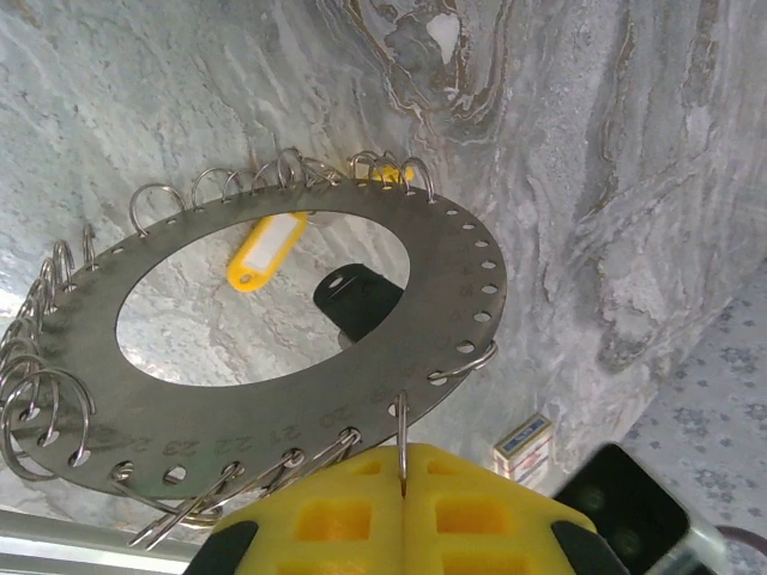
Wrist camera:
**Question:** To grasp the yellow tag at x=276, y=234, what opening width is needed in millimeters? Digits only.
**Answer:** 18

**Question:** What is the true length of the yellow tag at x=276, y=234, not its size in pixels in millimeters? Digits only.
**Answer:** 43

